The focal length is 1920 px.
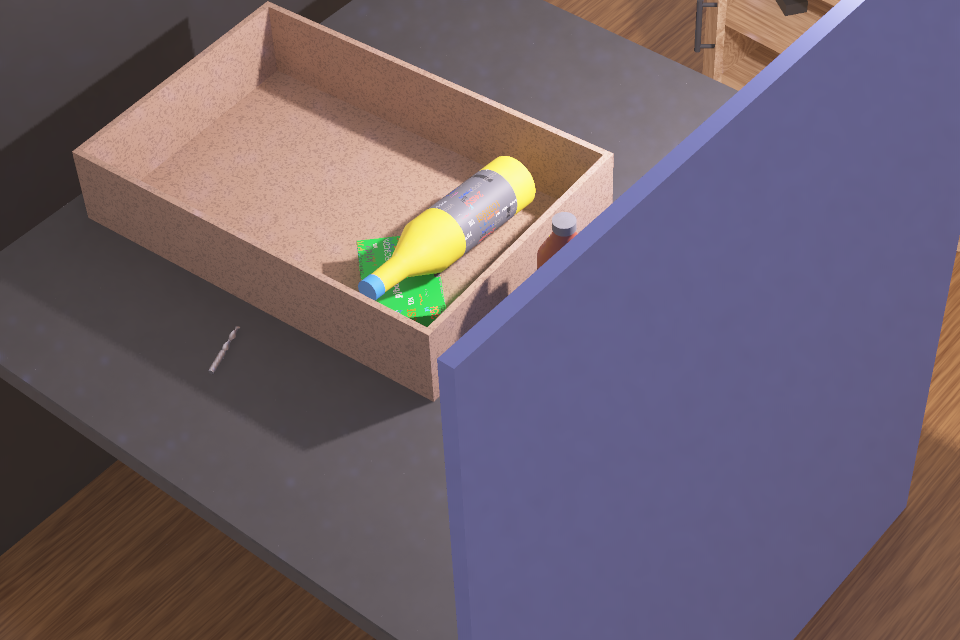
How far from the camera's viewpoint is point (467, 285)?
2531 millimetres

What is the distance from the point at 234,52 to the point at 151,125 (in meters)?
0.177

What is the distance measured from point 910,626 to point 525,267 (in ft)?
3.144

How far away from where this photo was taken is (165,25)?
9.370ft

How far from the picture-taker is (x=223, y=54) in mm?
2737

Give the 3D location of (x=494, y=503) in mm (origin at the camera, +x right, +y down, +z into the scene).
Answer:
(14, 180, 1889)

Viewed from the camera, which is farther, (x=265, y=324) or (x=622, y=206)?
(x=265, y=324)

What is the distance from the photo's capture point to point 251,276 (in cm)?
248.0

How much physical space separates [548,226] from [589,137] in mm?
319

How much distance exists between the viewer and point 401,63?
2.675m

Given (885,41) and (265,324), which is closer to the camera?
(885,41)

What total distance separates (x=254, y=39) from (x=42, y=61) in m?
0.304

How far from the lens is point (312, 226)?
2.621 m

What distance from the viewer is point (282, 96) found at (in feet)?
9.247

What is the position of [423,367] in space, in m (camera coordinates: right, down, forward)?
(-0.069, 0.058, 2.360)

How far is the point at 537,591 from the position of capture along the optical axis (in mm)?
2074

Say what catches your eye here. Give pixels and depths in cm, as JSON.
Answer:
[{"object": "bottle", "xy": [455, 224], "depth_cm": 246.0}]

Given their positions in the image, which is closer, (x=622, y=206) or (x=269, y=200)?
(x=622, y=206)
